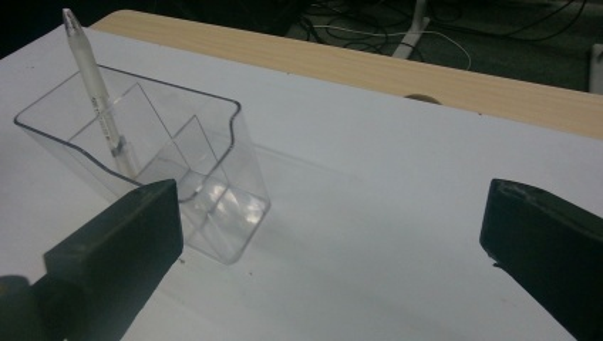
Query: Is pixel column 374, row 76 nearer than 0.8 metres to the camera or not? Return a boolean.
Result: true
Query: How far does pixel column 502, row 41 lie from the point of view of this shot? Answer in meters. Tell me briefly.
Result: Its depth is about 1.389 metres.
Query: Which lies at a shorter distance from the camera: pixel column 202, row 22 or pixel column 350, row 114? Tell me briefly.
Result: Pixel column 350, row 114 is closest.
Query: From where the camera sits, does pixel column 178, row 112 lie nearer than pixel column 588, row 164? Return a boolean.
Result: true
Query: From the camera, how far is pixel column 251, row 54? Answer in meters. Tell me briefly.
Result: The camera is 0.412 metres from pixel column 251, row 54.
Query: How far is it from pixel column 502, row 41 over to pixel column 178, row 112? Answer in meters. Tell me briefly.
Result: The distance is about 1.647 metres.
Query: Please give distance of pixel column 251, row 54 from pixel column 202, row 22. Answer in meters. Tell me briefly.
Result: Somewhere around 1.199 metres.
